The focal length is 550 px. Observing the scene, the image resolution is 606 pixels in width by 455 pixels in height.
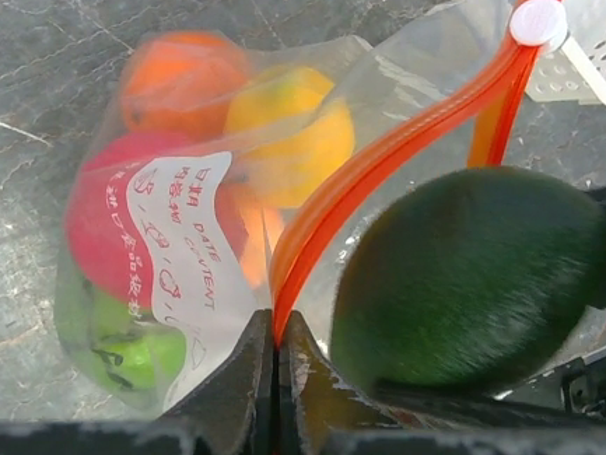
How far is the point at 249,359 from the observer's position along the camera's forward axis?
0.104m

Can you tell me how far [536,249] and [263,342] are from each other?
6.9cm

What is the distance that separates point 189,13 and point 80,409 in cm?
26.8

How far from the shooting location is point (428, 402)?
13.6 cm

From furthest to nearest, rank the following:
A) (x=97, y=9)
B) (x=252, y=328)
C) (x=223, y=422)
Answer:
1. (x=97, y=9)
2. (x=252, y=328)
3. (x=223, y=422)

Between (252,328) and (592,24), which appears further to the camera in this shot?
(592,24)

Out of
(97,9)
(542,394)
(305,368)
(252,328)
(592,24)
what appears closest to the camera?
(305,368)

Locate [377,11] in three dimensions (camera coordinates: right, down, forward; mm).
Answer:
(51, -150, 387)

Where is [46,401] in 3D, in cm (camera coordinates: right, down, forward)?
(-16.8, 11.4, 34.7)

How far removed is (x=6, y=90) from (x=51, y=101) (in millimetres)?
25

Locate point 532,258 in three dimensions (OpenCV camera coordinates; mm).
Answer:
(54, 7, 131)

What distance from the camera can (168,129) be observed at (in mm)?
334

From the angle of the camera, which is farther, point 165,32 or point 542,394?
point 542,394

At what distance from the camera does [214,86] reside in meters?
0.345

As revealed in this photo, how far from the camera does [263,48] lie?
365mm

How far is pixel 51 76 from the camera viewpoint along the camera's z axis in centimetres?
32.6

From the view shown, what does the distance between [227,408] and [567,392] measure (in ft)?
1.591

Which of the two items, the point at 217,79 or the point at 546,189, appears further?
the point at 217,79

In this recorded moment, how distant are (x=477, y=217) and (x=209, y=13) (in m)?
0.273

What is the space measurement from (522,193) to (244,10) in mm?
272

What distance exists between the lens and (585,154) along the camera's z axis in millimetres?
461

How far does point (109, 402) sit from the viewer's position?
36.0 cm

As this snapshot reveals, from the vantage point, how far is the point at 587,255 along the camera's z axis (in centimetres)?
13.2
